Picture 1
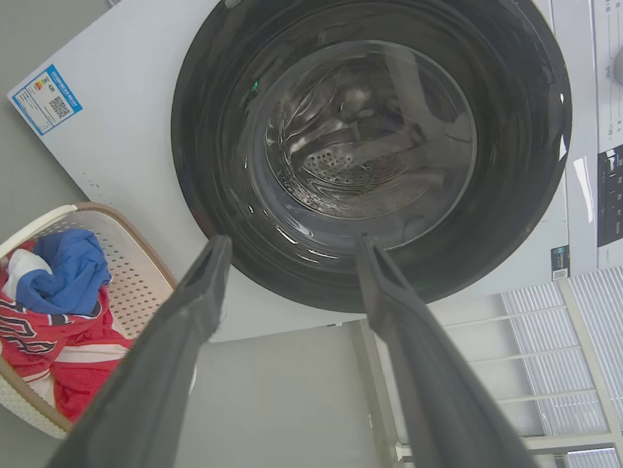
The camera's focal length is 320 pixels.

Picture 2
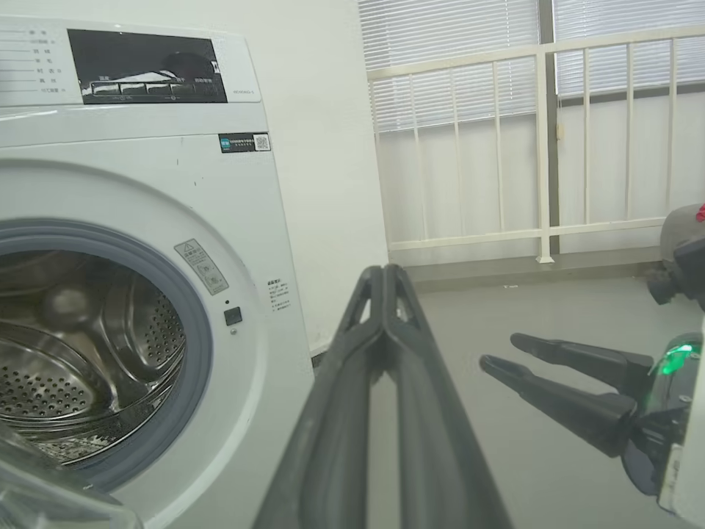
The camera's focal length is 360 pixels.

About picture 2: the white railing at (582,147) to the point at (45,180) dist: 1775 mm.
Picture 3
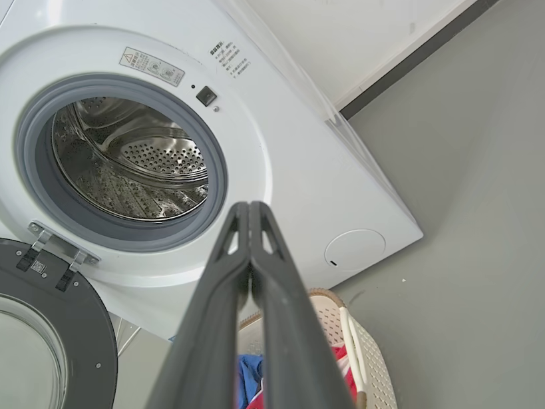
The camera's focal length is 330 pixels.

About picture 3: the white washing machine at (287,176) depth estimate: 518 mm.
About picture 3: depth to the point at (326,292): 539 mm.
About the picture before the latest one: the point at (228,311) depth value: 522 mm.
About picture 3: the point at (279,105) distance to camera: 447 mm.
